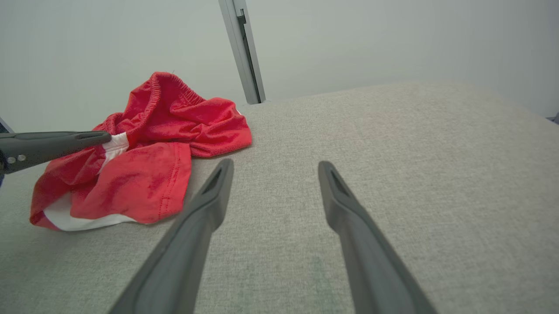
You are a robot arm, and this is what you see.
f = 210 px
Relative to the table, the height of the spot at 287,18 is 0.08 m.
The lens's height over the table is 0.15 m.
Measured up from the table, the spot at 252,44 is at 0.03 m.
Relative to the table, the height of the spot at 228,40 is 0.05 m.
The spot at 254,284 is 0.00 m above the table.
